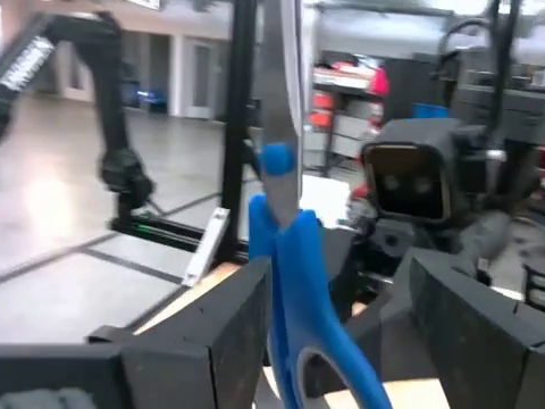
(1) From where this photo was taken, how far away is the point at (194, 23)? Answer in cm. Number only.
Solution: 513.6
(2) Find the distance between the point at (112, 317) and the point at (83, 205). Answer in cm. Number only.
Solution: 172.0
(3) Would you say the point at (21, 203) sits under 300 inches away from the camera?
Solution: yes
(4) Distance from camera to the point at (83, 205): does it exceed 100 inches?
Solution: yes
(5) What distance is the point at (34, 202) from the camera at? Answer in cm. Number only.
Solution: 319.2
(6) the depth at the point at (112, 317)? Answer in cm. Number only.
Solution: 186.8
